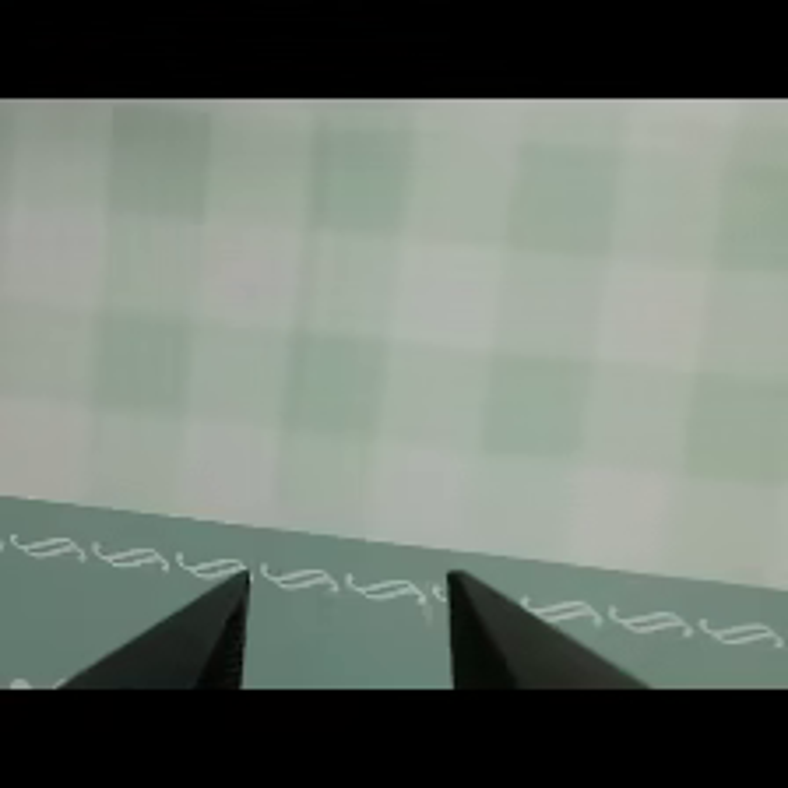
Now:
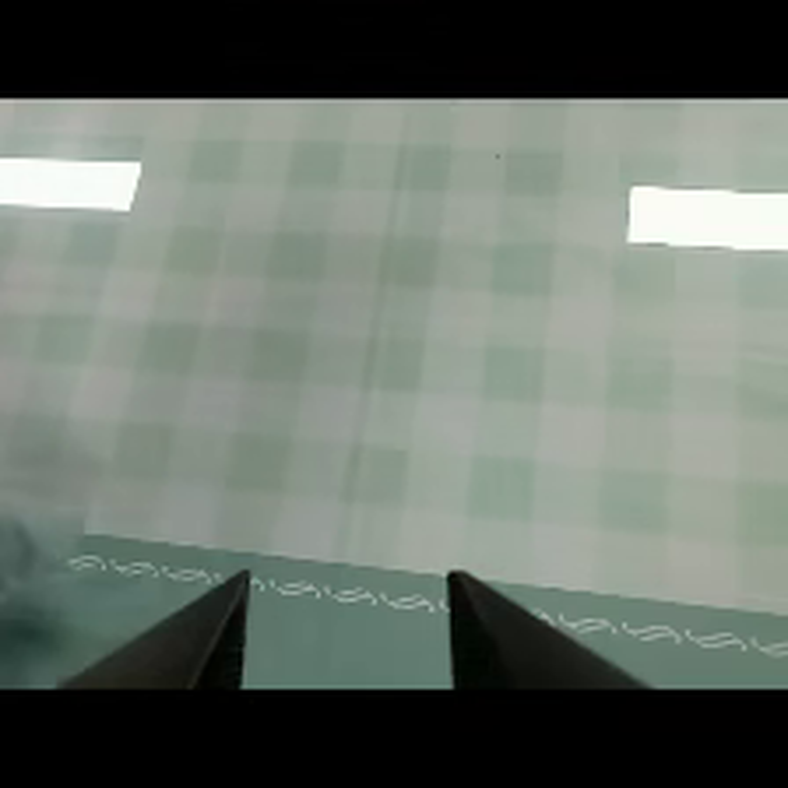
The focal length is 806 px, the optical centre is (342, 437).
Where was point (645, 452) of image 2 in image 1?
[763, 360]
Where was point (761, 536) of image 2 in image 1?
out of view
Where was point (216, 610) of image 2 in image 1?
on the gripper
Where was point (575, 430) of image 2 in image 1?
[655, 325]
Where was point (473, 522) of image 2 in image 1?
[492, 472]
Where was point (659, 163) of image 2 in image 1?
out of view
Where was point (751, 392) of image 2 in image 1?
out of view
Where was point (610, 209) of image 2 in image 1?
out of view
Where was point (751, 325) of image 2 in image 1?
out of view
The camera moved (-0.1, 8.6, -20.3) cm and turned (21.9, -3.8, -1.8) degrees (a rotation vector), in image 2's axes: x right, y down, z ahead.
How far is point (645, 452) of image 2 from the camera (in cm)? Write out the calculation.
Match in image 1: (763, 360)
Lens distortion: small
Without the rotation = (763, 360) rotated by (-21.9, 3.8, 1.8) degrees = (851, 694)
Shift in y = 694 - 452 = 242 px
Pixels from centre = 694 - 437 = 257 px
Depth = (focal length * move down - pixels from centre * move ahead) / shift = (806 * 8.6 - 257 * (-20.3)) / 242 = (6931.6 - (-5217.1)) / 242 = 12148.7 / 242 = 50.2 cm
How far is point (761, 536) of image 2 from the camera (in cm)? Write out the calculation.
Match in image 1: out of view, so can't triangulate
Depth by eye ≈ 47.4 cm
